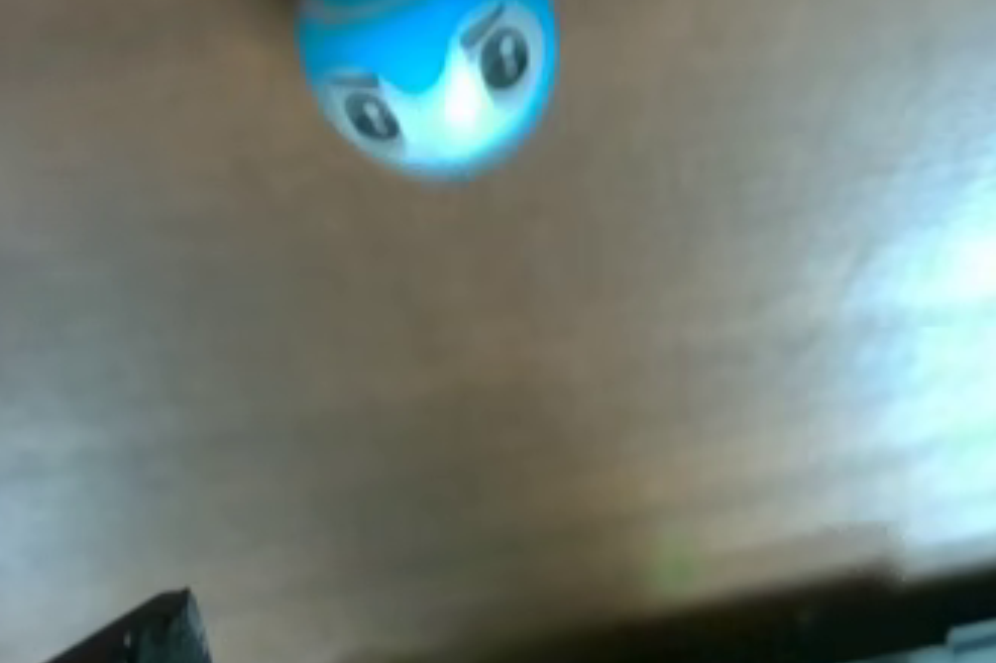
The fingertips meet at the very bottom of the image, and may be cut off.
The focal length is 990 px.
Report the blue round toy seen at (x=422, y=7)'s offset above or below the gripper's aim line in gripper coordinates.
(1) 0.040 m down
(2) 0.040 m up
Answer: 2
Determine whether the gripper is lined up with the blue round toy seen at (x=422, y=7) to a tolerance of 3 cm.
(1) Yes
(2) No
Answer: 2
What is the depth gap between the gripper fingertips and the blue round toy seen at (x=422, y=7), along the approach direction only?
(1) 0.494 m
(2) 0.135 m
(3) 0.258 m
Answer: 2
